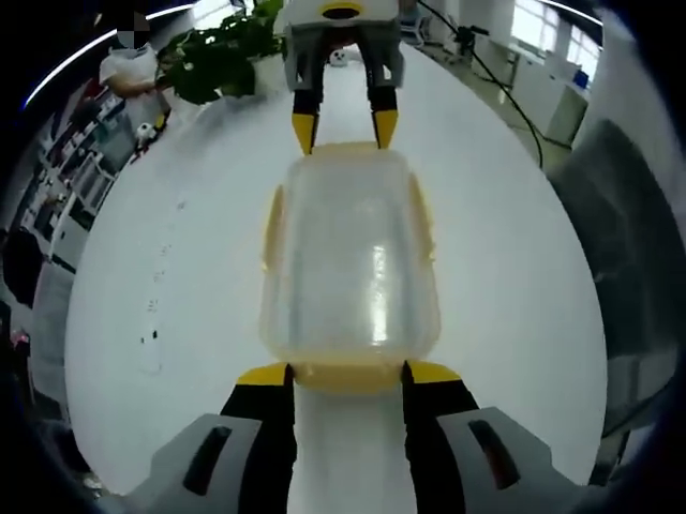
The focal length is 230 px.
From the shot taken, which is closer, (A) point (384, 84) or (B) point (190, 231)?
(A) point (384, 84)

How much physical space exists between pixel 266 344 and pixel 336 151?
201mm

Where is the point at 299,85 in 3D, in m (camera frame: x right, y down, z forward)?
(-0.042, -0.148, 0.149)

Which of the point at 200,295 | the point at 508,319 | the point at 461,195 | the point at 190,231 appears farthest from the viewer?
the point at 190,231

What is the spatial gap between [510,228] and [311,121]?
0.807 ft

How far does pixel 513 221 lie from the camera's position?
0.735 feet

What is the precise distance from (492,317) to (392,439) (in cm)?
14.4

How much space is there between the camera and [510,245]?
21.1 cm

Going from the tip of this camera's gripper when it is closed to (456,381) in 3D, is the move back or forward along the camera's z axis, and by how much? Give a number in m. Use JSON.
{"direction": "back", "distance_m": 0.047}

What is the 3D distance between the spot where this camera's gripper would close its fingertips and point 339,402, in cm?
8.3

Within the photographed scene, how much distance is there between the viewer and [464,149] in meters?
0.284

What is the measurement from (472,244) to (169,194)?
0.495m

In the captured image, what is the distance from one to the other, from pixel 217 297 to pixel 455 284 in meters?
0.249

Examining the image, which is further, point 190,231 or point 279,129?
point 279,129

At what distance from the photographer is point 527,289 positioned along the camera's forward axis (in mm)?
187

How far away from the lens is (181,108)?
442mm

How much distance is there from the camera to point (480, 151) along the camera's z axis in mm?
281

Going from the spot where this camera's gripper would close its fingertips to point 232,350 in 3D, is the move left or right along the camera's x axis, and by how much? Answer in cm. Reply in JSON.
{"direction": "left", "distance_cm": 11.4}

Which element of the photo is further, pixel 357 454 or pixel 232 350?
pixel 232 350

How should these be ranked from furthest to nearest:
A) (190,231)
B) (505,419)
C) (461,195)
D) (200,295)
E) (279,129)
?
(279,129) → (190,231) → (461,195) → (200,295) → (505,419)

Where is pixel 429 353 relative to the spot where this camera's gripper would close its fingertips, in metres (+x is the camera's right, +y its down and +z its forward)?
(0.072, 0.032, 0.052)

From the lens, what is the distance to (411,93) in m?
0.378

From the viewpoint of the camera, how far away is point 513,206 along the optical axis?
0.765 ft

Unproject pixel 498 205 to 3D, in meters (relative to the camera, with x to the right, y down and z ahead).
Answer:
(0.189, -0.068, 0.235)

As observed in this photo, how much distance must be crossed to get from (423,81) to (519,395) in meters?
0.630

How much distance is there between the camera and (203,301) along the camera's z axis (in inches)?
8.66

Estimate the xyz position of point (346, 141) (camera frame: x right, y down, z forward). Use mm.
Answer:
(-3, -175, 309)
